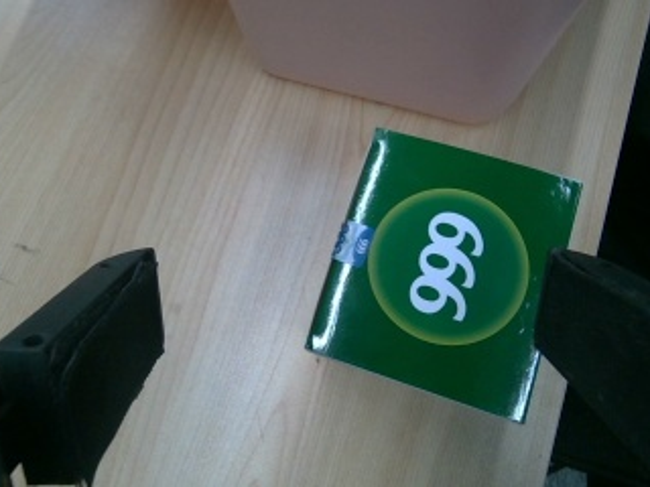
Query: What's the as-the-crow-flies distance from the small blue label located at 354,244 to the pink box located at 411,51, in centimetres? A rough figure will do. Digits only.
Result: 10
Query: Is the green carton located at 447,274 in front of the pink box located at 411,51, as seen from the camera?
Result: Yes
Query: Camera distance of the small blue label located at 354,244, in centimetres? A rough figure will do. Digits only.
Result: 16
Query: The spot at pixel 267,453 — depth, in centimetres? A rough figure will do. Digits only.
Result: 22
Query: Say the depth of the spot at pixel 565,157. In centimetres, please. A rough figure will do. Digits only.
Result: 23
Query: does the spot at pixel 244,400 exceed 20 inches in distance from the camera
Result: No
